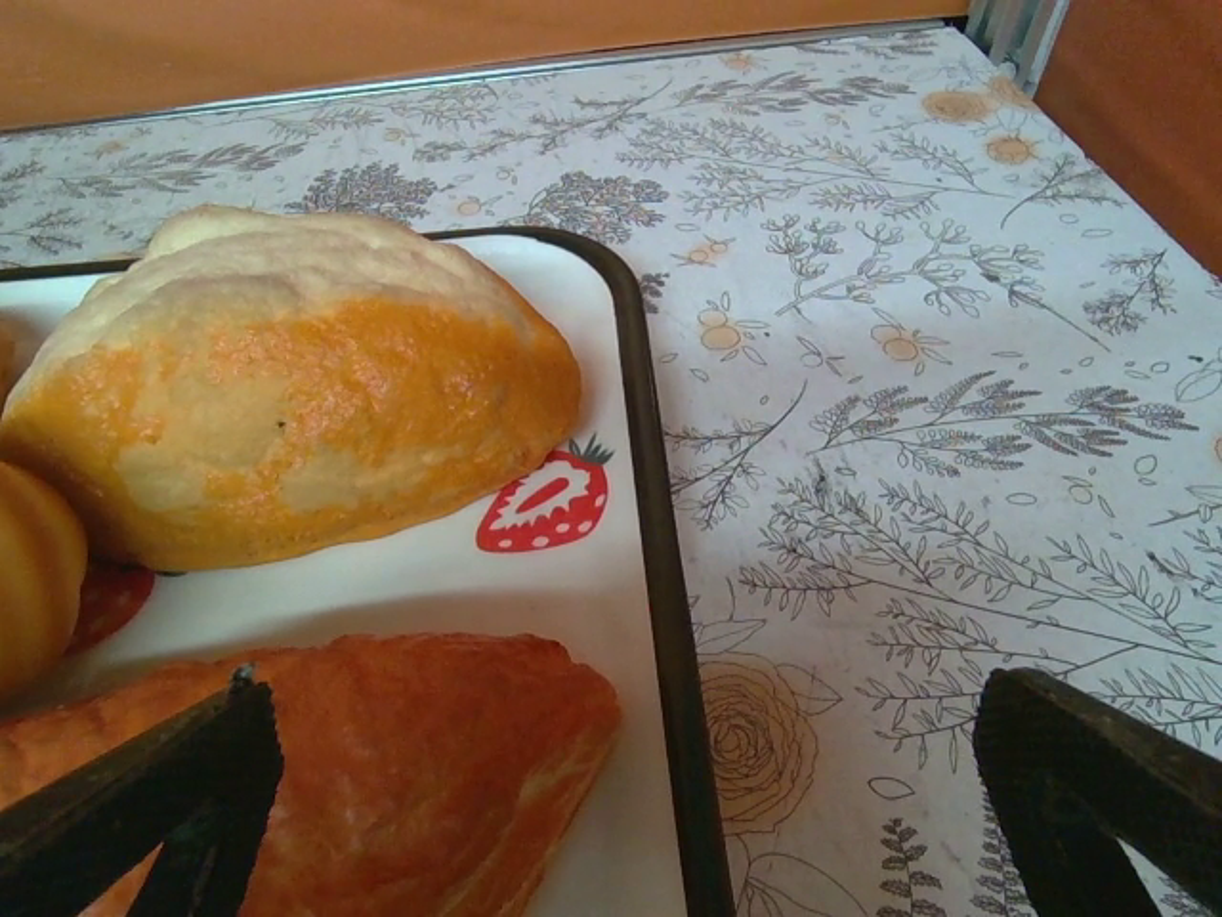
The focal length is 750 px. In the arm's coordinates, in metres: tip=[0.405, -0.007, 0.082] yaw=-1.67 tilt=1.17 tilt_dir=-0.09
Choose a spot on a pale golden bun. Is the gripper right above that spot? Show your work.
Pale golden bun: pixel (287, 390)
Spot straight below the gripper: (640, 840)
Offset right in the picture ≈ -0.074 m
Offset up in the picture ≈ 0.080 m
Picture right, in the arm's axes = (cos(yaw), sin(yaw)) = (cos(-1.67), sin(-1.67)) = (-0.099, -0.995)
Picture up, in the arm's axes = (-sin(yaw), cos(yaw)) = (0.995, -0.099)
Move = offset right × picture right + offset up × picture up = -0.074 × (-0.099, -0.995) + 0.080 × (0.995, -0.099) = (0.087, 0.066) m
Goal = tip + move = (0.405, -0.007) + (0.087, 0.066) = (0.492, 0.059) m
Distance to move = √(0.087² + 0.066²) = 0.109 m
Lined up (within 0.02 m)? 0.109 ≥ 0.02, so no
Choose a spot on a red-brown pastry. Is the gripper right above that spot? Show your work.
Red-brown pastry: pixel (382, 763)
Spot straight below the gripper: (640, 840)
Offset right in the picture ≈ -0.043 m
Offset up in the picture ≈ 0.004 m
Picture right, in the arm's axes = (cos(yaw), sin(yaw)) = (cos(-1.67), sin(-1.67)) = (-0.099, -0.995)
Picture up, in the arm's axes = (-sin(yaw), cos(yaw)) = (0.995, -0.099)
Move = offset right × picture right + offset up × picture up = -0.043 × (-0.099, -0.995) + 0.004 × (0.995, -0.099) = (0.008, 0.042) m
Goal = tip + move = (0.405, -0.007) + (0.008, 0.042) = (0.413, 0.035) m
Distance to move = √(0.008² + 0.042²) = 0.043 m
Lined up (within 0.02 m)? 0.043 ≥ 0.02, so no
